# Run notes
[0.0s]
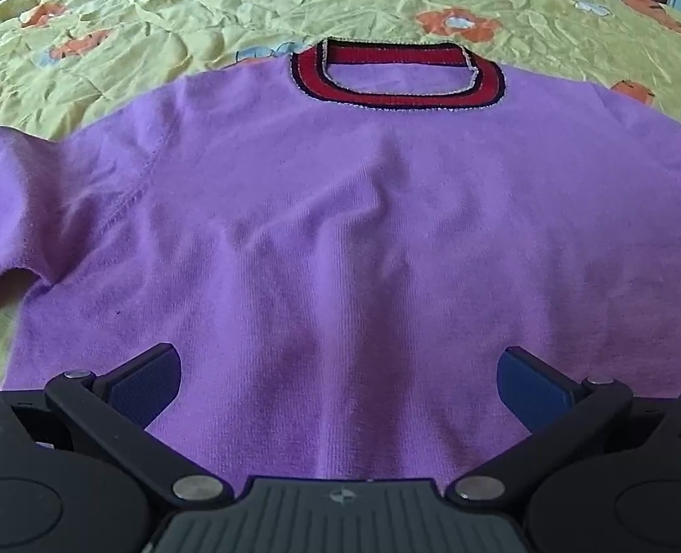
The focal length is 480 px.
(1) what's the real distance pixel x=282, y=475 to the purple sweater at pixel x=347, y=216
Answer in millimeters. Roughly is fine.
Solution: 138 mm
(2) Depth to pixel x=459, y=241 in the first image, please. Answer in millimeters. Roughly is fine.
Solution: 252 mm
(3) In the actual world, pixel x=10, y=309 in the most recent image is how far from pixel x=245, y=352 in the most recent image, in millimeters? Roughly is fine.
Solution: 143 mm
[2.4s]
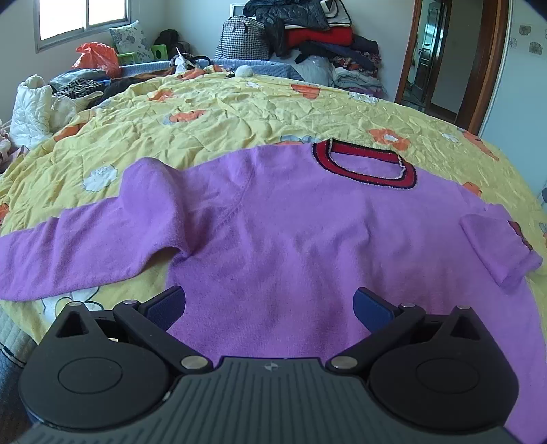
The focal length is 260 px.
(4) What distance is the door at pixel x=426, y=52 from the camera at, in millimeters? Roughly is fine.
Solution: 2860 mm
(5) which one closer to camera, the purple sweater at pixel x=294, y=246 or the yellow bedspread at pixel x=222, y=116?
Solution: the purple sweater
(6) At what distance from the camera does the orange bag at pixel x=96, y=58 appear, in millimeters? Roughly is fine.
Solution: 968 mm
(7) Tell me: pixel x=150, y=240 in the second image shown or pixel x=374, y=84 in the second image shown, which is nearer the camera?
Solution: pixel x=150, y=240 in the second image shown
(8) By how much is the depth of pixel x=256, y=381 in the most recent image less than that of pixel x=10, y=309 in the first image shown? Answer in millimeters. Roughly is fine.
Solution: 167 mm
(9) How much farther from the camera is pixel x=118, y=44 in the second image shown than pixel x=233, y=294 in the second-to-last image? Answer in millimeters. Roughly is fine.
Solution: 1337 mm
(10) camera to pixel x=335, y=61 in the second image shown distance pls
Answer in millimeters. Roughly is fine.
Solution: 1709 mm
